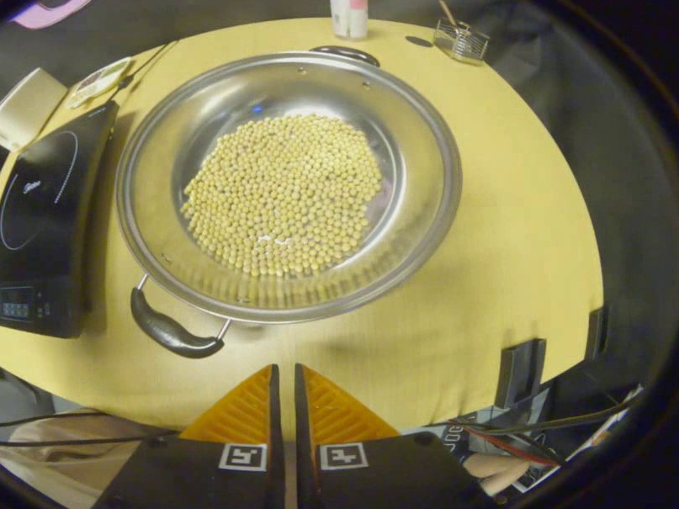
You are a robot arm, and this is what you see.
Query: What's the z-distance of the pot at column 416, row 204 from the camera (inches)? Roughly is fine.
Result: 9
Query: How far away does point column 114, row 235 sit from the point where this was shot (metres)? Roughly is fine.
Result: 0.24
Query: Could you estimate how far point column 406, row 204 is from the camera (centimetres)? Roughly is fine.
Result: 23
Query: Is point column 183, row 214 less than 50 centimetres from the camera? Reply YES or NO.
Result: YES
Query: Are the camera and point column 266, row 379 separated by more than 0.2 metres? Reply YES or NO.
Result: NO
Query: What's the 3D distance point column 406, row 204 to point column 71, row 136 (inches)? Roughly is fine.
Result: 18
